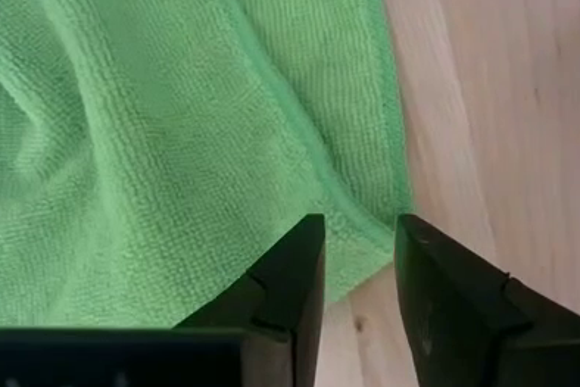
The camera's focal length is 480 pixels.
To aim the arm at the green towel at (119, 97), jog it 2.8 in left and 0.9 in up.
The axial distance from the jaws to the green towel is 1.9 in.
